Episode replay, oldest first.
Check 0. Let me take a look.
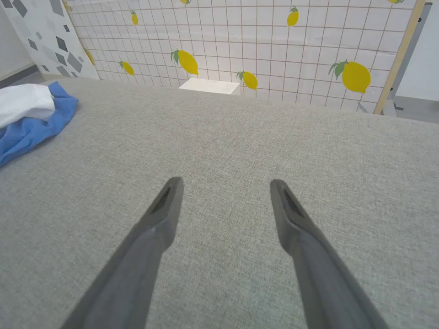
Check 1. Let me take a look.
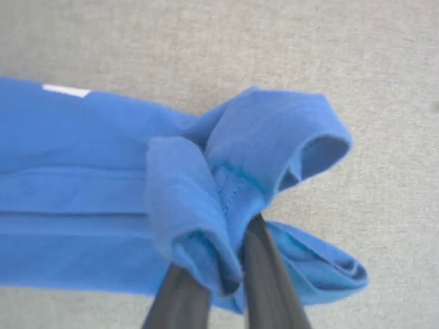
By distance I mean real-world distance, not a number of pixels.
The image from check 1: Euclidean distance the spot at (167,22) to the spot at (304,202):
14.7 centimeters
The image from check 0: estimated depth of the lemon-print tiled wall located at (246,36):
73.0 centimeters
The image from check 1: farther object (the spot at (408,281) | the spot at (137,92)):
the spot at (408,281)
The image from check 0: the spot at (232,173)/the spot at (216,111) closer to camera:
the spot at (232,173)
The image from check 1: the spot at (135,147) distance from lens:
12.9 centimeters
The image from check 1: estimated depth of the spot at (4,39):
13.0 centimeters
